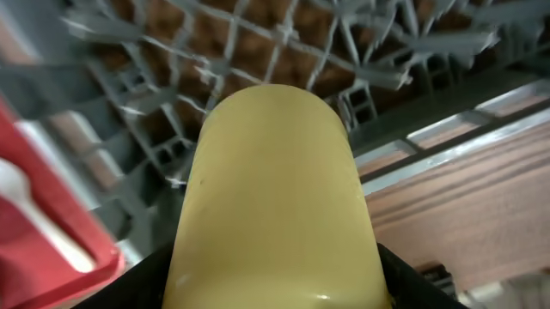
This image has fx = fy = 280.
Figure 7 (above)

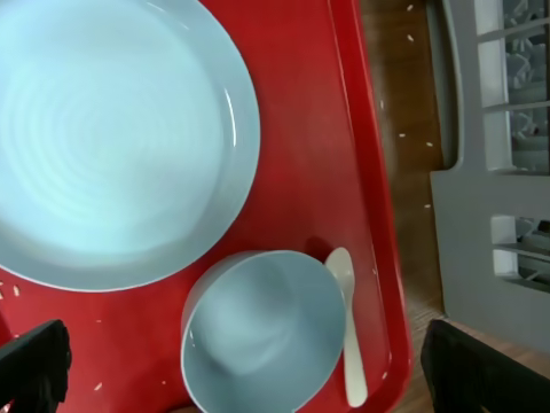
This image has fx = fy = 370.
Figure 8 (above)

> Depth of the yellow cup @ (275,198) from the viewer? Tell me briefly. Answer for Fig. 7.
The estimated depth of the yellow cup @ (275,198) from the camera is 7.3 centimetres.
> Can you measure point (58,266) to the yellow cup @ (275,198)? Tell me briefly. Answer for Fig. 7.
Taking depth into account, point (58,266) and the yellow cup @ (275,198) are 36.6 centimetres apart.
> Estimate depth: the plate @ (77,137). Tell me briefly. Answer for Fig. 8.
The z-distance from the camera to the plate @ (77,137) is 21.1 centimetres.
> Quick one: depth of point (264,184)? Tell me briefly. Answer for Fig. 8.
The distance from the camera to point (264,184) is 27.4 centimetres.
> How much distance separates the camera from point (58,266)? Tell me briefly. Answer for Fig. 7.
The camera is separated from point (58,266) by 31.7 centimetres.
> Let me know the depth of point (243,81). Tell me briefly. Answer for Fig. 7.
The estimated depth of point (243,81) from the camera is 25.1 centimetres.
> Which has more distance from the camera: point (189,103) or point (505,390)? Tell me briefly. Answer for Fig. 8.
Between point (505,390) and point (189,103), the one lying at greater depth is point (189,103).
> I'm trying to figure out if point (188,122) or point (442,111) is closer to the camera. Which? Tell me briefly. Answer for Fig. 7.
Of the two, point (188,122) and point (442,111), the one nearest the camera is point (442,111).
